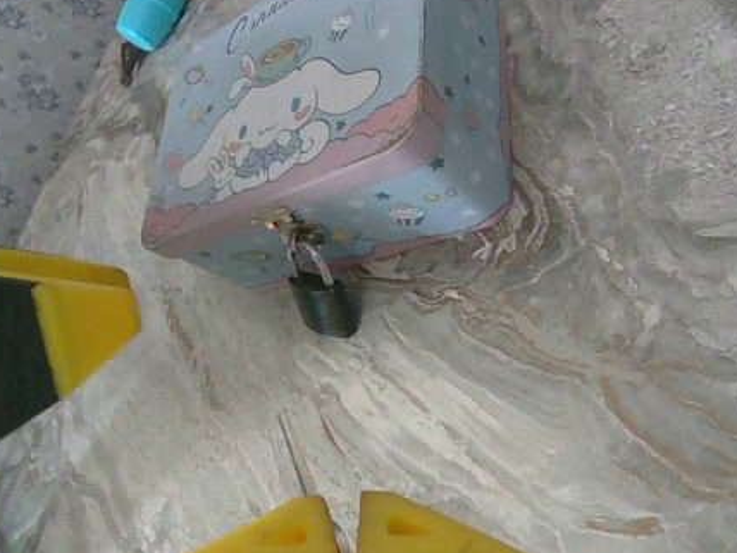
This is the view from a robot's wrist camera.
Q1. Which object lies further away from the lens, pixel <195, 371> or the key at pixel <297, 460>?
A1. pixel <195, 371>

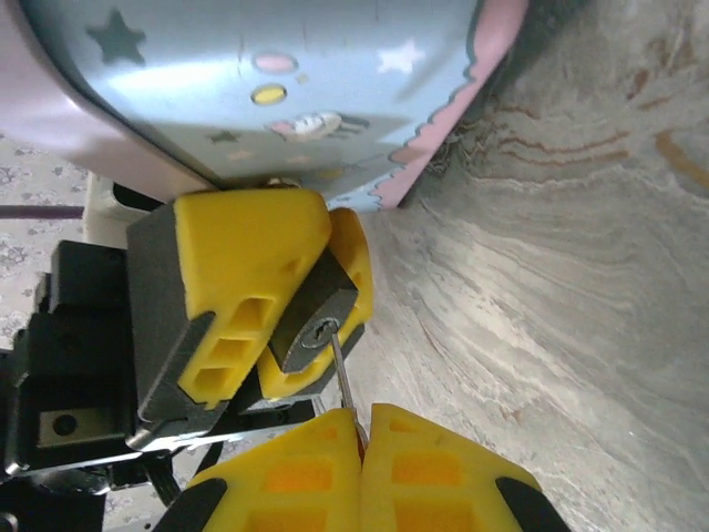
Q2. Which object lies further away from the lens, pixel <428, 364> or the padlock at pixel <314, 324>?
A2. pixel <428, 364>

